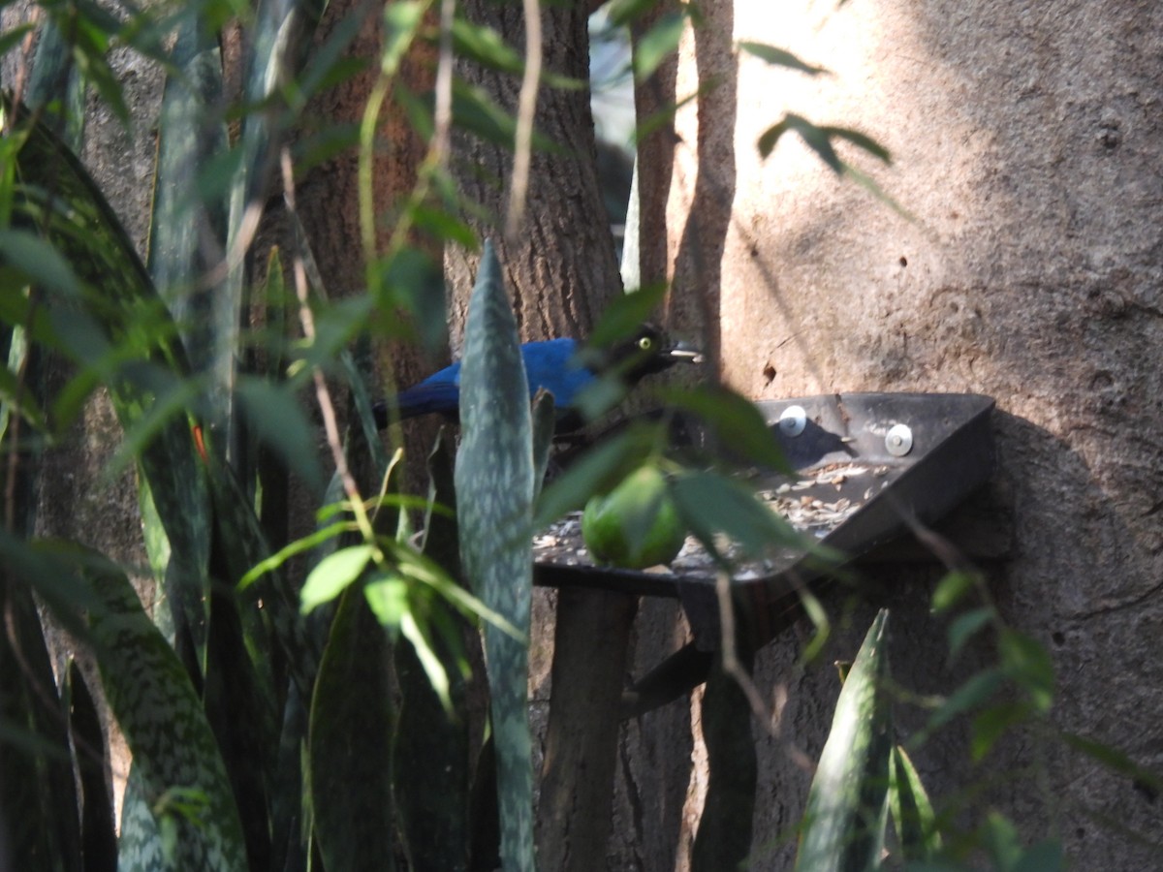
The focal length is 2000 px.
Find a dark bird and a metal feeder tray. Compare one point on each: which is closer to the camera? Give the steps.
Dark bird: at (551, 374), depth ≈ 189.0 cm
Metal feeder tray: at (827, 498), depth ≈ 144.1 cm
Comparison: 144.1 < 189.0
Closer: metal feeder tray
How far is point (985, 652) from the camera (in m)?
1.50
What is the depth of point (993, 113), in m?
1.53
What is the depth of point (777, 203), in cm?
167.1
